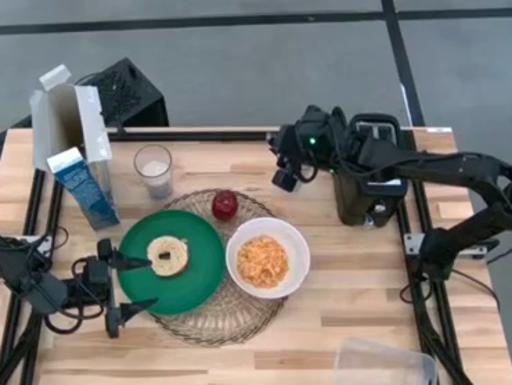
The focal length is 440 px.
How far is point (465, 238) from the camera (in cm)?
82.1
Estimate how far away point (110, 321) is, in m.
0.772
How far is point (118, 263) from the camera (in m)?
0.857
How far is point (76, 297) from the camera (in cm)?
79.0
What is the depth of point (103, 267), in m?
0.775
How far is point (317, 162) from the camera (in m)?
0.853
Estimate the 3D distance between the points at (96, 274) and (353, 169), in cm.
48.5
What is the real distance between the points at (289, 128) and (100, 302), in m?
0.485
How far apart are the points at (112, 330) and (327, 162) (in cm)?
49.3
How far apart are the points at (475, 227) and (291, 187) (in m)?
0.344
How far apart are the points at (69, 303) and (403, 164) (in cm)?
63.3
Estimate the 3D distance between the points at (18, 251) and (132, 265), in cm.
20.7
